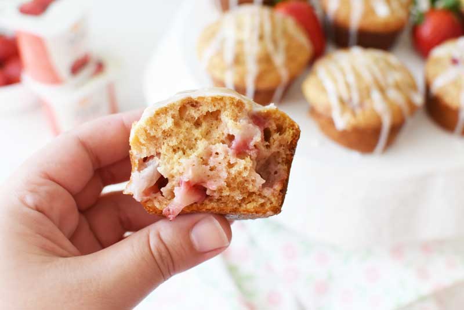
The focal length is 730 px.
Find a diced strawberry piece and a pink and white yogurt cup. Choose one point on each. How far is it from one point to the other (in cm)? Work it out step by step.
Diced strawberry piece: pixel (184, 198), depth ~ 29.6 cm
Pink and white yogurt cup: pixel (78, 98), depth ~ 47.8 cm
Offset across the image ~ 9.8 cm
Depth offset = 47.8 - 29.6 = 18.2 cm
Distance = sqrt(offset across the image**2 + depth offset**2) = sqrt(9.8**2 + 18.2**2) = 20.7 cm
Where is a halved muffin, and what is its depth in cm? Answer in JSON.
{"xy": [212, 156], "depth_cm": 30.1}
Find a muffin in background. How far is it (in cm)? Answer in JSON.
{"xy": [361, 97], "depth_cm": 43.6}
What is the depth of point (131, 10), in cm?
62.7
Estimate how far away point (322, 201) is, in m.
0.439
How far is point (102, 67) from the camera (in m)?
0.502
